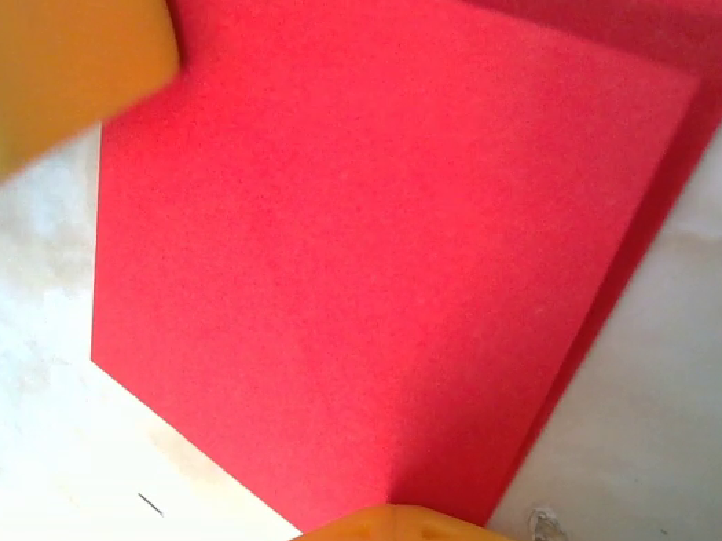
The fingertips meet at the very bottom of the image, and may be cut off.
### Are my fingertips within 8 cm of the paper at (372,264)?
Yes

